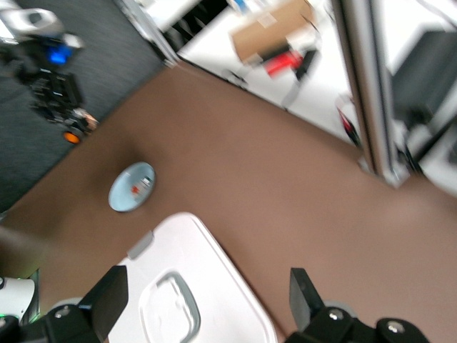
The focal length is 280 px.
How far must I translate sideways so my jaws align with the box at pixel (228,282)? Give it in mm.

Right: 11 millimeters.

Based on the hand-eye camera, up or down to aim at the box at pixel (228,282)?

Down.

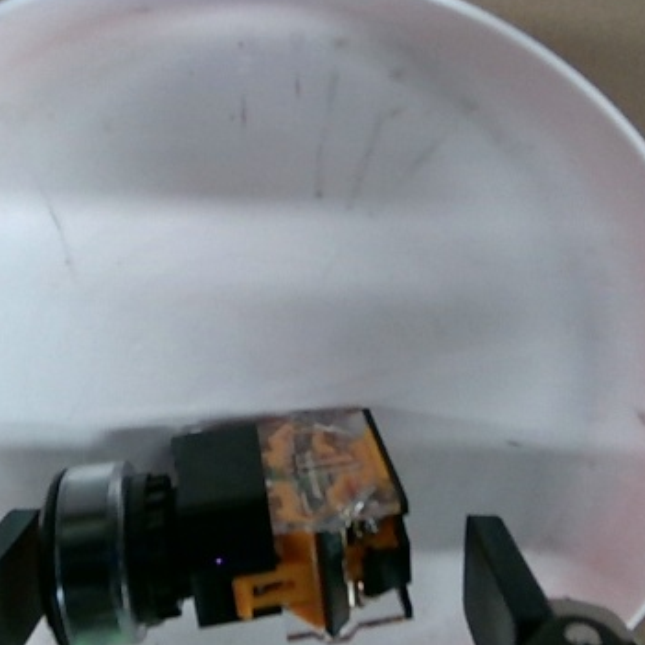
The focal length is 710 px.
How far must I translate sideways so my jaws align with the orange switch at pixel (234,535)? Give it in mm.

Left: 3 millimeters.

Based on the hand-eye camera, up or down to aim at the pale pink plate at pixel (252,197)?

Up.

